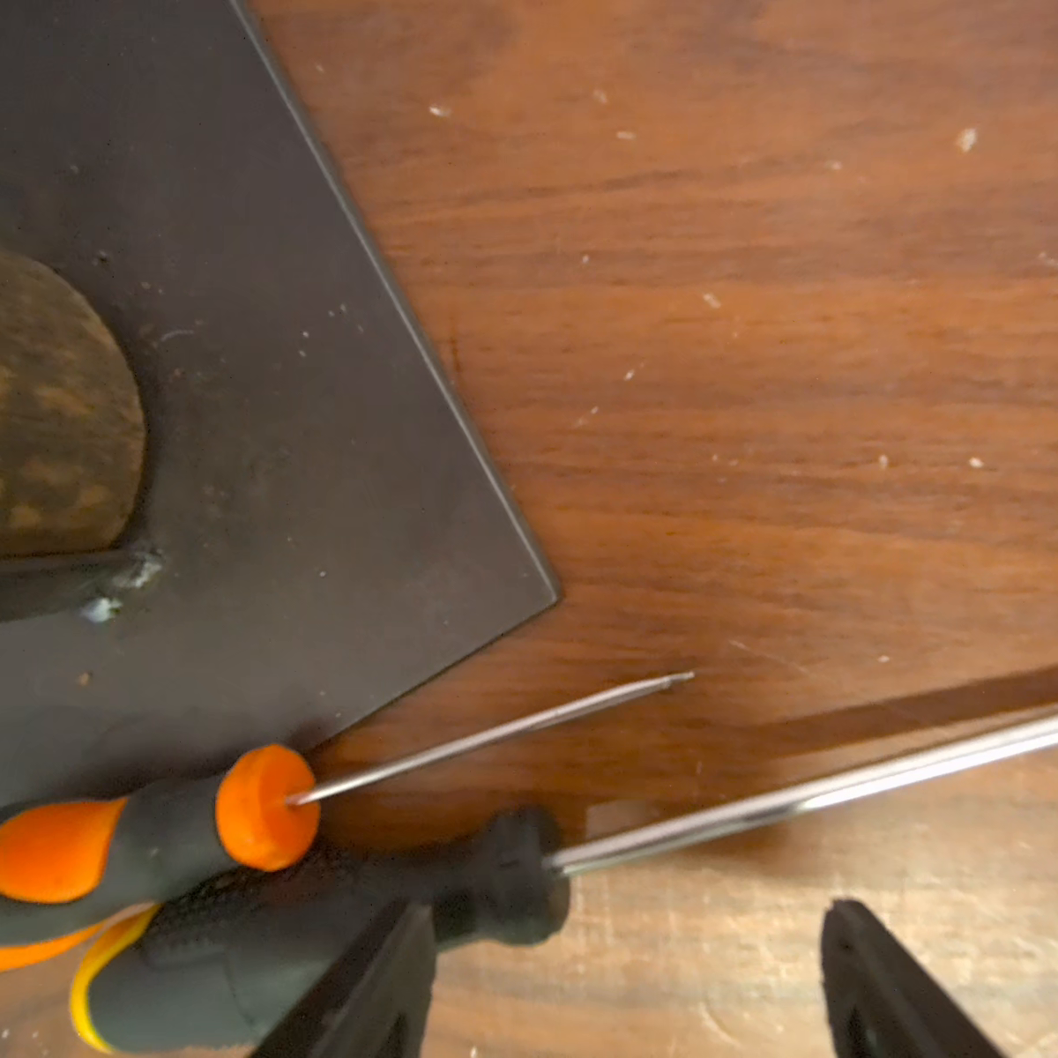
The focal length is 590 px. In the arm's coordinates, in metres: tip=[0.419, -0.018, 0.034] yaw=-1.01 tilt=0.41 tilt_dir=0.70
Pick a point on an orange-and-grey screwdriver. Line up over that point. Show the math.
Orange-and-grey screwdriver: pixel (72, 860)
Spot straight below the gripper: (622, 859)
Error right in the image ≈ -0.090 m
Error up in the image ≈ 0.005 m
Image right, in the arm's axes = (cos(yaw), sin(yaw)) = (cos(-1.01), sin(-1.01)) = (0.532, -0.847)
Image up, in the arm's axes = (-sin(yaw), cos(yaw)) = (0.847, 0.532)
Move = error right × image right + error up × image up = -0.090 × (0.532, -0.847) + 0.005 × (0.847, 0.532) = (-0.044, 0.079) m
New position = tip + move = (0.419, -0.018) + (-0.044, 0.079) = (0.375, 0.061) m
Distance to move = √((-0.044)² + 0.079²) = 0.090 m
Lined up to begin with (within 0.02 m)? 0.090 ≥ 0.02, so no
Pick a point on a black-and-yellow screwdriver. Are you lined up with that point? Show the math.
Black-and-yellow screwdriver: pixel (320, 924)
Spot straight below the gripper: (622, 859)
Error right in the image ≈ -0.050 m
Error up in the image ≈ -0.006 m
Image right, in the arm's axes = (cos(yaw), sin(yaw)) = (cos(-1.01), sin(-1.01)) = (0.532, -0.847)
Image up, in the arm's axes = (-sin(yaw), cos(yaw)) = (0.847, 0.532)
Move = error right × image right + error up × image up = -0.050 × (0.532, -0.847) + (-0.006) × (0.847, 0.532) = (-0.032, 0.039) m
New position = tip + move = (0.419, -0.018) + (-0.032, 0.039) = (0.387, 0.021) m
Distance to move = √((-0.032)² + 0.039²) = 0.050 m
Lined up (within 0.02 m)? 0.050 ≥ 0.02, so no
